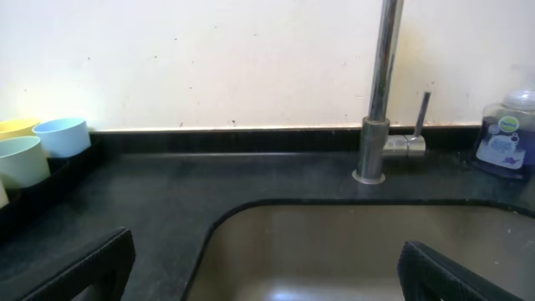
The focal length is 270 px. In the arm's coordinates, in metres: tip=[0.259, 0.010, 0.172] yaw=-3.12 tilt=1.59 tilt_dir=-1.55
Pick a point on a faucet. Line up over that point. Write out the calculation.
Faucet: at (381, 145)
Going straight down, the gripper lands: below the image
Error right in the image ≈ 0.148 m
Error up in the image ≈ 0.278 m
Image right, in the arm's axes = (cos(yaw), sin(yaw)) = (cos(-3.12), sin(-3.12)) = (-1.000, -0.022)
Image up, in the arm's axes = (-sin(yaw), cos(yaw)) = (0.022, -1.000)
Move = error right × image right + error up × image up = 0.148 × (-1.000, -0.022) + 0.278 × (0.022, -1.000) = (-0.142, -0.281) m
New position = tip + move = (0.259, 0.010) + (-0.142, -0.281) = (0.117, -0.271) m
Distance to move = √((-0.142)² + (-0.281)²) = 0.315 m
Lined up to begin with (within 0.02 m)? 0.315 ≥ 0.02, so no
